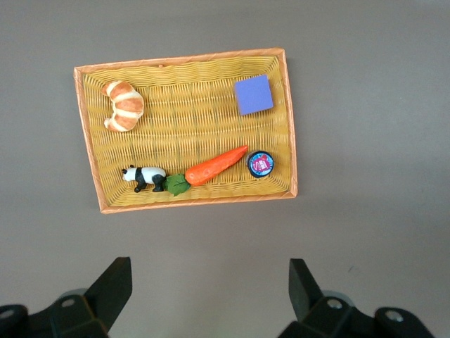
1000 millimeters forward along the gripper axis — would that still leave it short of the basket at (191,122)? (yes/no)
no
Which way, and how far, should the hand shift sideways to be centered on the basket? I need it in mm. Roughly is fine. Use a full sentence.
Relative to the jaws, the side-to-side position of the basket is 65 millimeters left.
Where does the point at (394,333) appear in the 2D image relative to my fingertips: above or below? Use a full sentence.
In the 2D image, the point at (394,333) is below the fingertips.
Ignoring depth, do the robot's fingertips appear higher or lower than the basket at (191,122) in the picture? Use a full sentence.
The robot's fingertips are lower in the picture.
